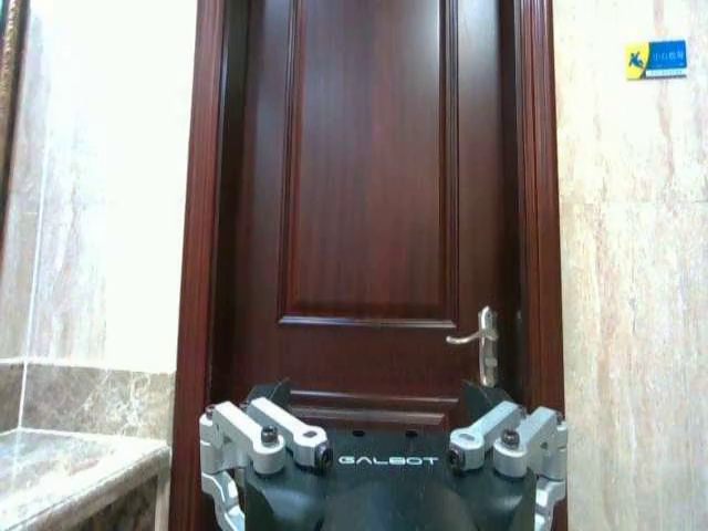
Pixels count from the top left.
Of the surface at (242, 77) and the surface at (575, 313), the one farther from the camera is the surface at (242, 77).
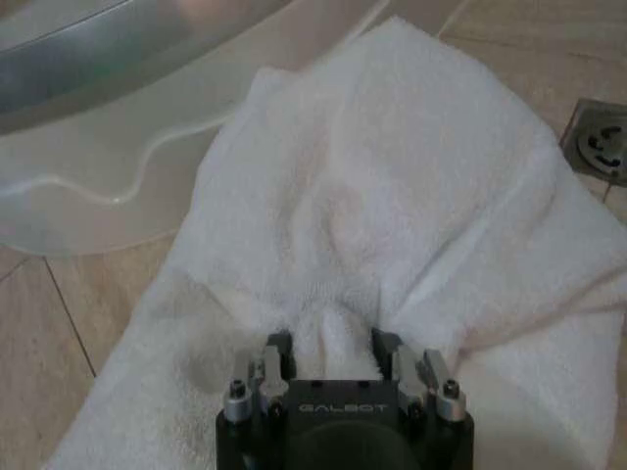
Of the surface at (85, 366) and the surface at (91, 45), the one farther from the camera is the surface at (85, 366).
